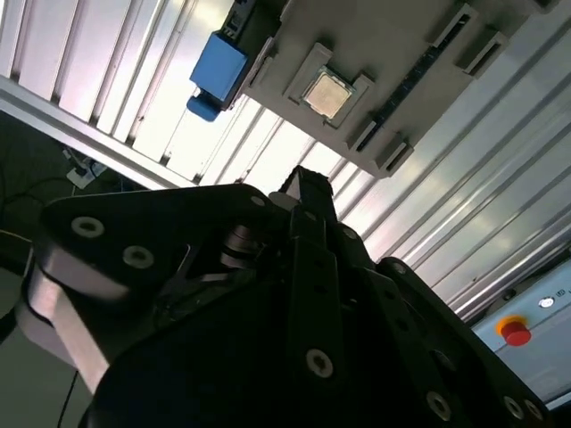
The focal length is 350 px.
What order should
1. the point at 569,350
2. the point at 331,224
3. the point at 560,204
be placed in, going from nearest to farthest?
the point at 331,224, the point at 560,204, the point at 569,350

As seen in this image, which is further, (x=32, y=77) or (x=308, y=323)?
(x=32, y=77)

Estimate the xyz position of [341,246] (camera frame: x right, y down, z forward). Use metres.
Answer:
(0.020, 0.012, 0.124)

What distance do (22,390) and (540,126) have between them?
1.773m

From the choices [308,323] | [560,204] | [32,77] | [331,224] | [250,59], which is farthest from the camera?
[560,204]

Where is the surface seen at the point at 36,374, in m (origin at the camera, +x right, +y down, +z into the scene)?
(-0.989, 0.649, 1.393)

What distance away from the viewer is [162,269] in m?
0.076

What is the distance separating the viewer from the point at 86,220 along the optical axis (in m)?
0.078

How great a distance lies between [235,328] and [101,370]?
0.026m

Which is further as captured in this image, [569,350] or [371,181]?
[569,350]

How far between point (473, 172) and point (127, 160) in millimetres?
375

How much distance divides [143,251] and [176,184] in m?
0.334

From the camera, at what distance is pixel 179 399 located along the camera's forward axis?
0.186 feet

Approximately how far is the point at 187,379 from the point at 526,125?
0.398 metres

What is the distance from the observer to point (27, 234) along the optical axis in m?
1.494

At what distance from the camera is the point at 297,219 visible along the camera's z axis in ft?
0.390

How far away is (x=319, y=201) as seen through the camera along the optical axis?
15.1cm

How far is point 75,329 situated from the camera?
0.070 meters

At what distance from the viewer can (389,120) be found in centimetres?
31.5

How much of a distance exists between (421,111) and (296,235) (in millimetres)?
277

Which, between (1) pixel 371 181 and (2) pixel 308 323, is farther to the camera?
(1) pixel 371 181

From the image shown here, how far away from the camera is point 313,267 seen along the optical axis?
93mm

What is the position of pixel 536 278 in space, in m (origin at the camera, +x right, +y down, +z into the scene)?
(0.298, 0.079, 0.412)
